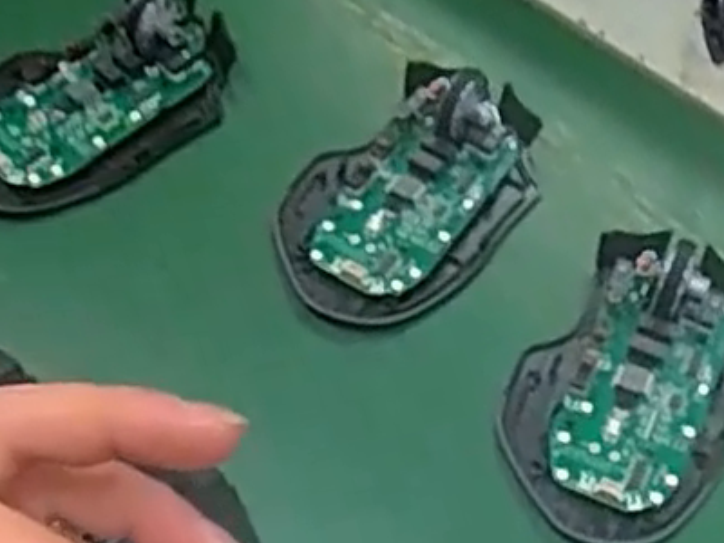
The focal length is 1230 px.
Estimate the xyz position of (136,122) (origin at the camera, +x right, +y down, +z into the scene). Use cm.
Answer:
(-8.4, -5.6, 47.1)

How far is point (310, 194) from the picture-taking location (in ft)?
1.503

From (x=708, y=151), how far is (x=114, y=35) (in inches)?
9.27

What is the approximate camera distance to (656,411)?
405 millimetres

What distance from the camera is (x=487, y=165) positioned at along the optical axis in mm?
463

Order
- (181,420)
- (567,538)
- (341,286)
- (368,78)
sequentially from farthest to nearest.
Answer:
(368,78), (341,286), (567,538), (181,420)

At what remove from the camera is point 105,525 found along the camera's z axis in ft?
0.957

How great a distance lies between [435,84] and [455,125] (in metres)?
0.017

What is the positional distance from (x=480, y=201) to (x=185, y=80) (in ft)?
0.407

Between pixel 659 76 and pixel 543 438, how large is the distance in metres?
0.177

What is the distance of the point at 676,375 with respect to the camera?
0.411 m

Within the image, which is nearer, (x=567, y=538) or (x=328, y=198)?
(x=567, y=538)

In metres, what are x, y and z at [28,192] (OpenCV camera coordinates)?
(-0.121, -0.029, 0.461)

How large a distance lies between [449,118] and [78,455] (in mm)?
230

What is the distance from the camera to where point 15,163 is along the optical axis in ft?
1.504

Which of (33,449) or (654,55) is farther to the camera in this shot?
(654,55)

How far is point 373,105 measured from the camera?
0.476 m

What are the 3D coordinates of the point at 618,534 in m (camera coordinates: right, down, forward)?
(0.082, 0.085, 0.387)

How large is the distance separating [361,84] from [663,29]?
130 mm

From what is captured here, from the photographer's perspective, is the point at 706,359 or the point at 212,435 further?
the point at 706,359

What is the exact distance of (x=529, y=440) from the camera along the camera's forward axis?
0.402m

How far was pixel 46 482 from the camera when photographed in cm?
28.6

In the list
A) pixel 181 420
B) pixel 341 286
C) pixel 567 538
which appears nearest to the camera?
pixel 181 420
